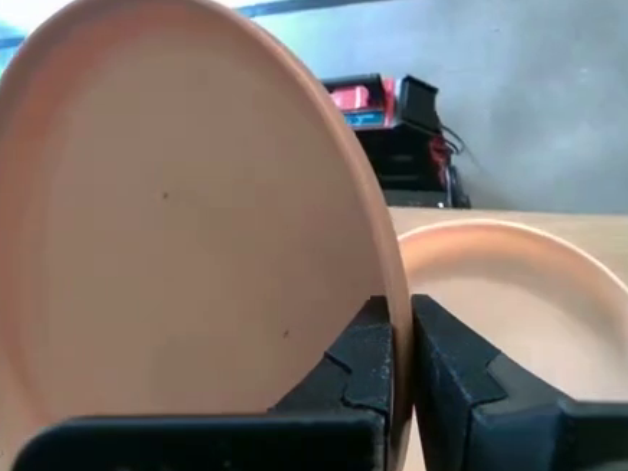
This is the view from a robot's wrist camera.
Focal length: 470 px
* **nearest to cam (the surface at x=383, y=51|the surface at x=5, y=51):** The surface at x=383, y=51
* **nearest to cam (the surface at x=579, y=32|the surface at x=272, y=300):** The surface at x=272, y=300
* **nearest to cam (the surface at x=231, y=123|the surface at x=9, y=375):** The surface at x=231, y=123
* **the surface at x=173, y=213 distance from viewpoint:** 6.2in
* **point-to-point distance the surface at x=173, y=213–the surface at x=272, y=300:** 1.8in
* **distance the surface at x=383, y=51 to the surface at x=579, y=32:** 25.7in
* **distance between the surface at x=231, y=123 and the surface at x=5, y=51:** 130.7in
